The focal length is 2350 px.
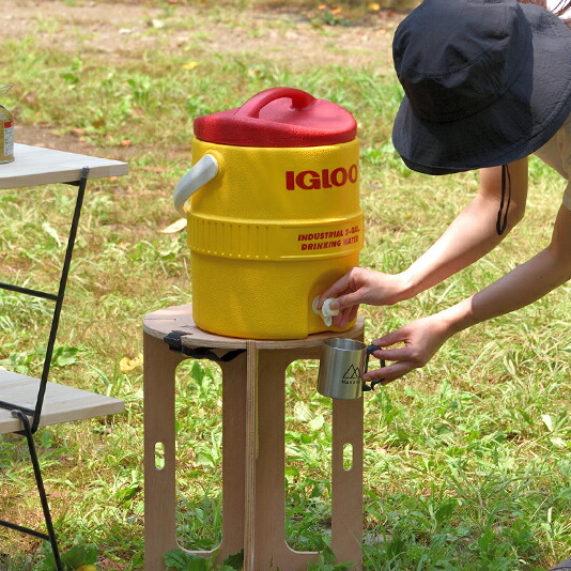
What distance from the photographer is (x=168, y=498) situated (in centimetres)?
557

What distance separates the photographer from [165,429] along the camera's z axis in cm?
553

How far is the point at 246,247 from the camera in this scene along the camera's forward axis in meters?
4.97

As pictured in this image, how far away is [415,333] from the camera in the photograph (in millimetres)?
5133

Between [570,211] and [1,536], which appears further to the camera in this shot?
[1,536]

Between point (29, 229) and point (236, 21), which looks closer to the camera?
point (29, 229)

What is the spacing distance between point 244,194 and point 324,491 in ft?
5.86

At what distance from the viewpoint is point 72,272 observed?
9.14 metres

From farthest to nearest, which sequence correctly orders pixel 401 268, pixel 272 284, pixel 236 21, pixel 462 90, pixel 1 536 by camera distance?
pixel 236 21 > pixel 401 268 > pixel 1 536 > pixel 272 284 > pixel 462 90

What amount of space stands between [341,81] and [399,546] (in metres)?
8.49

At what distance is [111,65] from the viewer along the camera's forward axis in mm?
14595

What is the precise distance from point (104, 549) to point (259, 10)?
13.5 m

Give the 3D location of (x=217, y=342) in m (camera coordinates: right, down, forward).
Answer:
(-0.15, 0.12, 5.07)

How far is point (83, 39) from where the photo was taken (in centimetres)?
1618

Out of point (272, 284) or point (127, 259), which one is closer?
point (272, 284)

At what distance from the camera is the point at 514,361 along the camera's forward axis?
7856 mm

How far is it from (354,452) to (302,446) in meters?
1.47

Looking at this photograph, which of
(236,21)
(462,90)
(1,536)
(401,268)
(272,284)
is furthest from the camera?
(236,21)

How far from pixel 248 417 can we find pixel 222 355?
37cm

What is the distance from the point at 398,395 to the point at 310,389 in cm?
30

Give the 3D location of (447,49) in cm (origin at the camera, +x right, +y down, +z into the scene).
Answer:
(29, -42, 415)

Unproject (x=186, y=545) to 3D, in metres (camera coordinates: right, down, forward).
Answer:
(-0.25, 0.65, 5.86)

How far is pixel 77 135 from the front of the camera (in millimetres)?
12362
